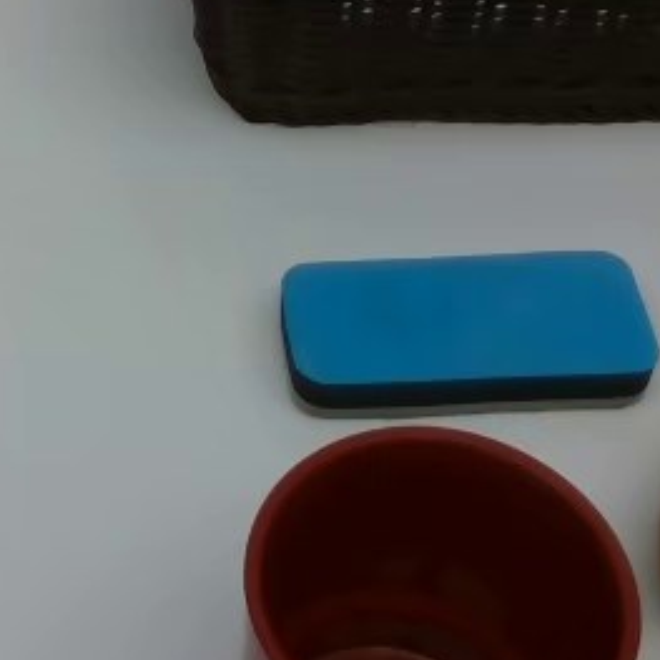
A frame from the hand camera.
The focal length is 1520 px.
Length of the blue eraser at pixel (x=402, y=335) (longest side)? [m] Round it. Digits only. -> 0.11
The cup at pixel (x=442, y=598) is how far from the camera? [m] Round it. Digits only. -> 0.40
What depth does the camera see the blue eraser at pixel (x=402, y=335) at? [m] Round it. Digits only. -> 0.48
